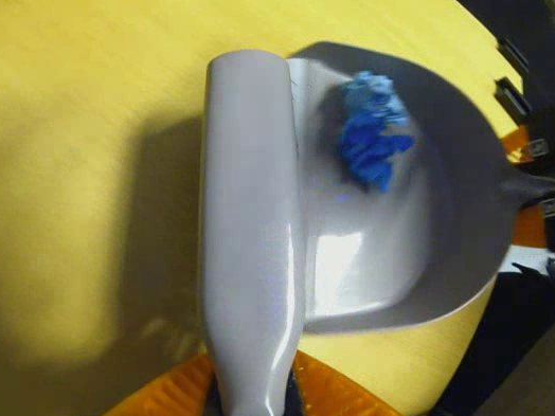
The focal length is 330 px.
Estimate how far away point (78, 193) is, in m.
0.163
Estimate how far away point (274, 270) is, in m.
0.096
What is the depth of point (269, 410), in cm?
8.5
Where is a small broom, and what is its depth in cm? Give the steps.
Location: (249, 216)
Edges: (203, 313), (303, 313)
Size in pixels = 303 - 203 = 100 px
Physical size ~ 3.0 cm
Depth = focal length * physical size / size in pixels = 330 * 3.0 / 100 = 9.9 cm
